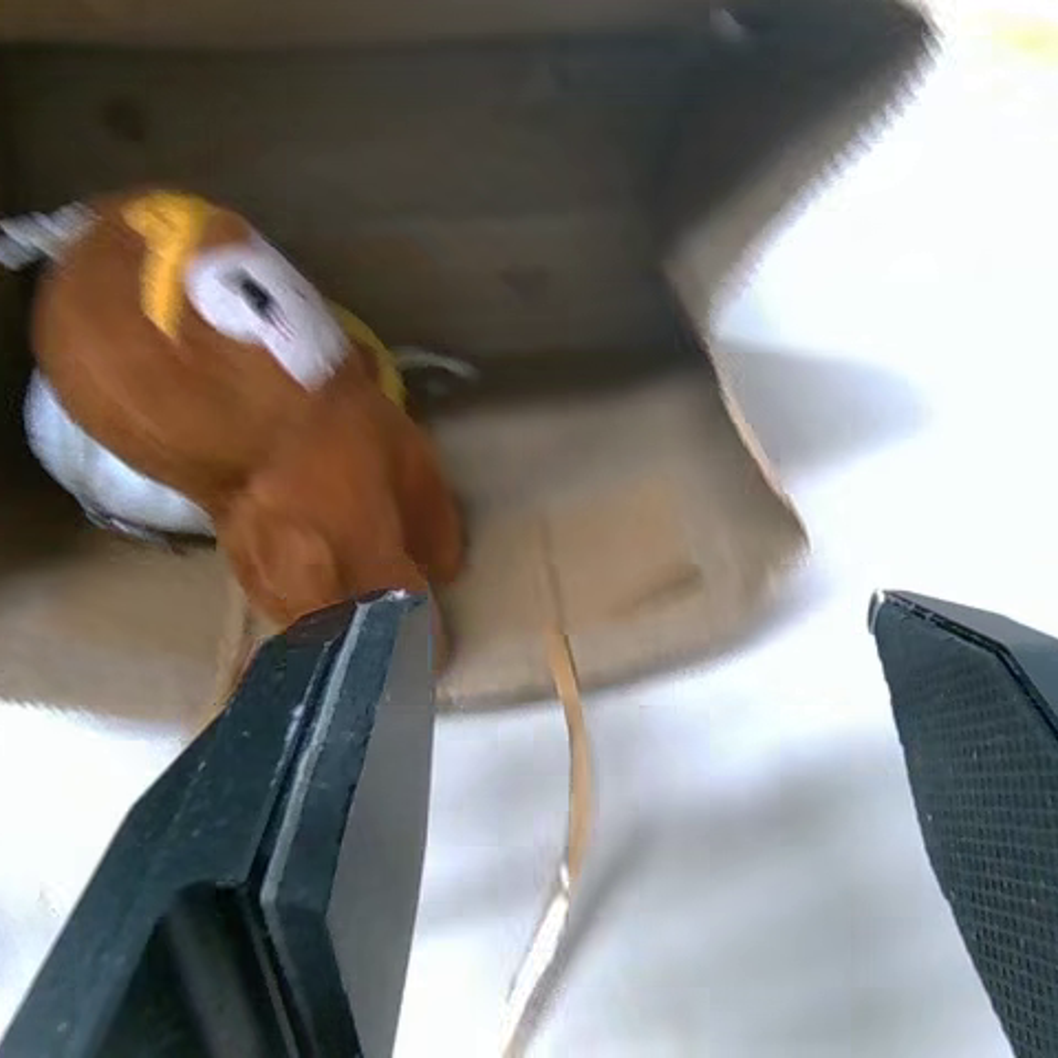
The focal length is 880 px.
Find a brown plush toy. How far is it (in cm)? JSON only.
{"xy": [203, 384], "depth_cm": 16.5}
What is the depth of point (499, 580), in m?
0.207
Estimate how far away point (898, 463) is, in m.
0.246
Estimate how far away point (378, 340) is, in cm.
22.1
